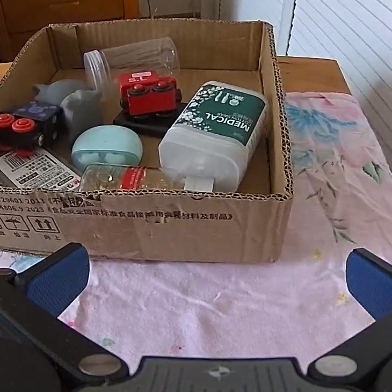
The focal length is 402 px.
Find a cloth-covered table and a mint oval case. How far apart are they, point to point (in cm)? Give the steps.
Cloth-covered table: pixel (340, 196), depth ≈ 33.0 cm
Mint oval case: pixel (105, 149), depth ≈ 31.0 cm
Gap in the image plane ≈ 19.7 cm
Depth gap = 33.0 - 31.0 = 2.0 cm
Straight-line distance = sqrt(gap in the image plane^2 + depth gap^2) = sqrt(19.7^2 + 2.0^2) = 19.8 cm
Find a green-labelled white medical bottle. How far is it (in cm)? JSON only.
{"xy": [216, 132], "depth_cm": 29.4}
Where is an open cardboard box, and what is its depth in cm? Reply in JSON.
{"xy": [124, 224], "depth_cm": 24.7}
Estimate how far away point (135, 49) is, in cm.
37.3
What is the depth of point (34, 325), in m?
0.07
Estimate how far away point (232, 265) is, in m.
0.28
